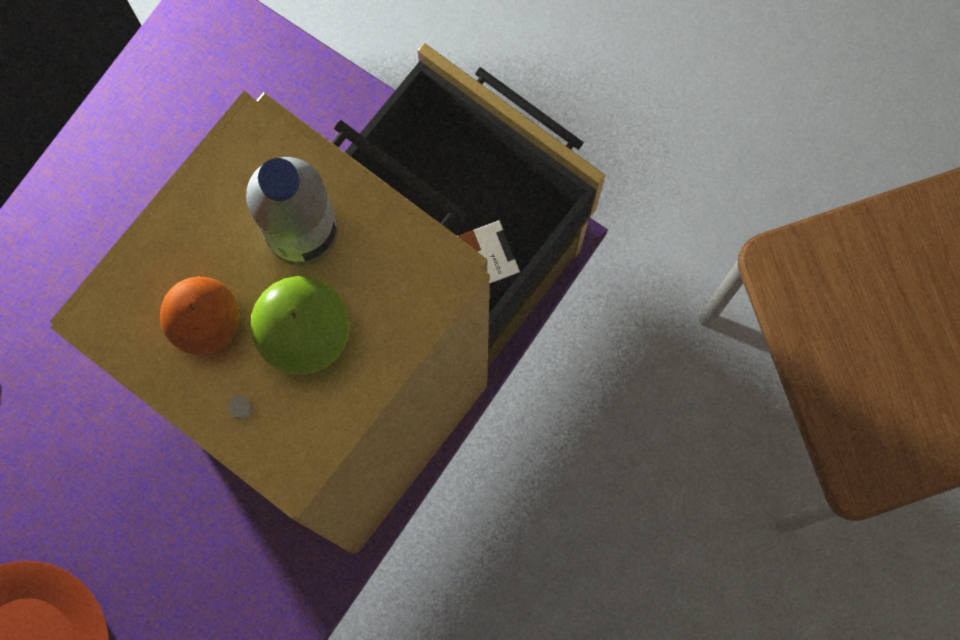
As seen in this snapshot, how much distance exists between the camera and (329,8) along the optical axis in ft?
9.236

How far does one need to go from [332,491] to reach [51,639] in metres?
0.671

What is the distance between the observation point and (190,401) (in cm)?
126.8

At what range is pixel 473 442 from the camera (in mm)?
2657

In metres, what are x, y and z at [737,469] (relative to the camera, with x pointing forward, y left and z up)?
(2.648, -0.444, -0.258)

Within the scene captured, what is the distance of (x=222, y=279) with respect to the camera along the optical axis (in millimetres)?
1288

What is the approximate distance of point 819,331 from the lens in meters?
2.227

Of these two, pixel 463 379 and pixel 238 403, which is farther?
pixel 463 379

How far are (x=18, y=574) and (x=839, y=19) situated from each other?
1776 millimetres

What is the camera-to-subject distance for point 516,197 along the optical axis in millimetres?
1767

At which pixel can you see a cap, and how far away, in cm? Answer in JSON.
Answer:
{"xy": [240, 407], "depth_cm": 125.1}

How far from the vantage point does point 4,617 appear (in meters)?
1.827

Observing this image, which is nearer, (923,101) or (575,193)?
(575,193)

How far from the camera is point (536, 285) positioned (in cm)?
178.6

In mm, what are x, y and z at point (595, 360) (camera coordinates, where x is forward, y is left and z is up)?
(2686, -202, -71)

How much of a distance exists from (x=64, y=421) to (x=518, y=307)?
0.578 metres

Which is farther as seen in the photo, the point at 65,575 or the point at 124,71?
the point at 124,71

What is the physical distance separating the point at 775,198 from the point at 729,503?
55.2 cm
